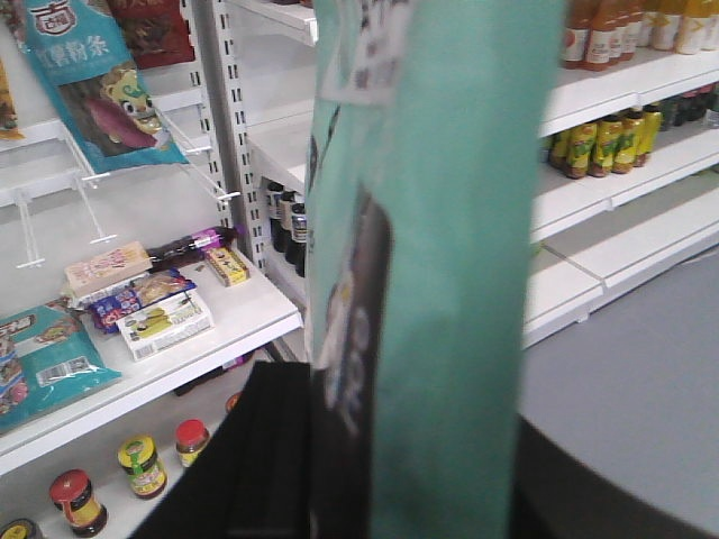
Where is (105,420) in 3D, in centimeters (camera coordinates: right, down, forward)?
(-40.7, 27.0, 90.3)

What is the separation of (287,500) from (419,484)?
0.065ft

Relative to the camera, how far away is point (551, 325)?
63.19 inches

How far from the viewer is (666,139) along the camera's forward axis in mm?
1824

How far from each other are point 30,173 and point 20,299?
0.854 ft

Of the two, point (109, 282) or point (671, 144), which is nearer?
point (109, 282)

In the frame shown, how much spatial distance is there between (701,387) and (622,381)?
0.207 meters

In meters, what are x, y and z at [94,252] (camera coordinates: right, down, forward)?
(-0.525, -0.002, 1.117)

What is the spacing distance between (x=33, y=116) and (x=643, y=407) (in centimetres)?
155.1

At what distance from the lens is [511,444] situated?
69 millimetres

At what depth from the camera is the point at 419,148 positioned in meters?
0.063

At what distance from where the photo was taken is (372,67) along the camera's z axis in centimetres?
8.0

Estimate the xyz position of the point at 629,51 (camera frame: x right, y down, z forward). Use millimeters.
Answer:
(747, -556, 1533)

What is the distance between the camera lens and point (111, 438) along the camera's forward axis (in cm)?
118.7

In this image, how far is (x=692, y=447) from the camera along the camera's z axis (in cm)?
138.7

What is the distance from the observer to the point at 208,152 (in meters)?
1.164

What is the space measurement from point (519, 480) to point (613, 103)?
142.3 cm

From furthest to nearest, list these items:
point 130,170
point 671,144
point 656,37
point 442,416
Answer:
point 671,144 > point 656,37 > point 130,170 > point 442,416

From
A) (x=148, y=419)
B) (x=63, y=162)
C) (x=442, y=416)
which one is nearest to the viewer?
(x=442, y=416)

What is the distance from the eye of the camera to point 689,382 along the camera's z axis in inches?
61.09

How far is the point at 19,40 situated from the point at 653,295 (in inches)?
72.41

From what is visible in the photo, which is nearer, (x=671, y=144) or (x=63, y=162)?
(x=63, y=162)
